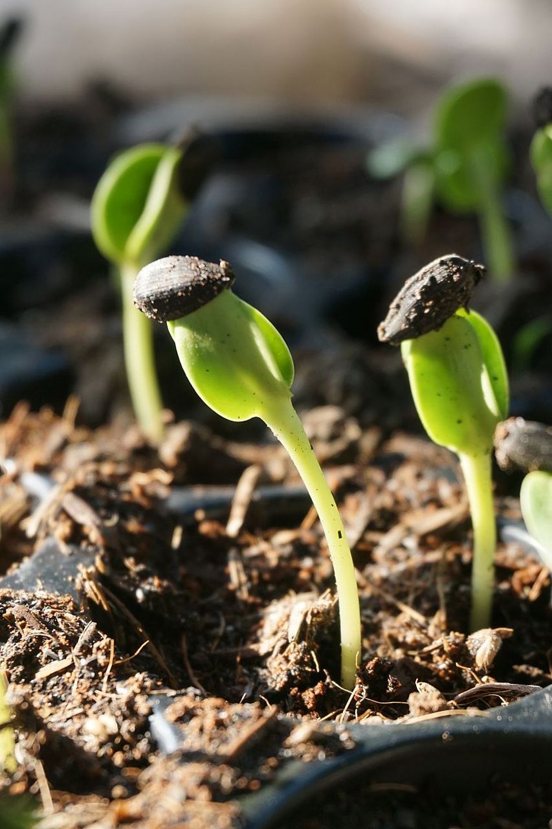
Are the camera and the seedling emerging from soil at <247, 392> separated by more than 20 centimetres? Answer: No
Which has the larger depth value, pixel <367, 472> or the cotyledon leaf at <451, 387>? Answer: pixel <367, 472>
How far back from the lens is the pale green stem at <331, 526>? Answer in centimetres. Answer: 13.5
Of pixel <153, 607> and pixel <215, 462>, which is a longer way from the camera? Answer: pixel <215, 462>
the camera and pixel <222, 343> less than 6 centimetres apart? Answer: No
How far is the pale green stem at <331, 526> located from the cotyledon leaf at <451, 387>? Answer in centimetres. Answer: 2.0
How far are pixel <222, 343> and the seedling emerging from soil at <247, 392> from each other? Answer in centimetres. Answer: 0.6
